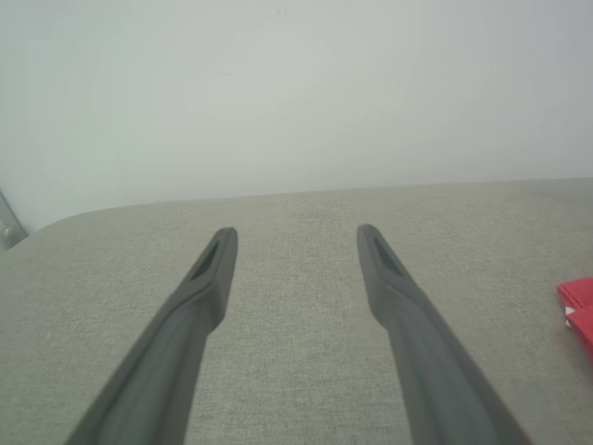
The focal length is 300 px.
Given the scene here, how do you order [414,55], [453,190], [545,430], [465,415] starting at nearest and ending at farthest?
1. [465,415]
2. [545,430]
3. [453,190]
4. [414,55]

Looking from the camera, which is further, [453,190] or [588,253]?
[453,190]

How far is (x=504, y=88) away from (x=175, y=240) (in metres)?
0.620

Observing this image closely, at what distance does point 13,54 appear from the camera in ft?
1.723

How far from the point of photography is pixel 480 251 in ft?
0.944

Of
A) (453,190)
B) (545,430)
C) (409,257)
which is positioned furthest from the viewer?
(453,190)

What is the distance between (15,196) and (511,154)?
109.0 centimetres

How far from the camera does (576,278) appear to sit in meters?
0.244

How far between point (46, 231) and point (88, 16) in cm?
36.0

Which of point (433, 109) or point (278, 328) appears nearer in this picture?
point (278, 328)

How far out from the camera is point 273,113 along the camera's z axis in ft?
1.859

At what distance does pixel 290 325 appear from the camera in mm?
238

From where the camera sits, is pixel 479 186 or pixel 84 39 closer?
pixel 479 186

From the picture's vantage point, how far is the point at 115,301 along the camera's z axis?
0.921ft

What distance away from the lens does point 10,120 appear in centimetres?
59.1

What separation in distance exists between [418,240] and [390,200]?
0.101 m

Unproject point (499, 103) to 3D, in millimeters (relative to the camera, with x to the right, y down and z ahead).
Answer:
(388, -228, 541)

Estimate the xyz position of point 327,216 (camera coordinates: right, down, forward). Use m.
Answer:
(0.039, -0.008, 0.378)

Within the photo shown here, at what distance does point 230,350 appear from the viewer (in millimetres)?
224

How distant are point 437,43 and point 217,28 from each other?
375 millimetres

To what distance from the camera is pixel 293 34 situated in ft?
1.631

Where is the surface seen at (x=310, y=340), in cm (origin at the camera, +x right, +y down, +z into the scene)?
(1.1, 8.7, 22.5)

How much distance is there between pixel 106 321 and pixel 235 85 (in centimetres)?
43.8
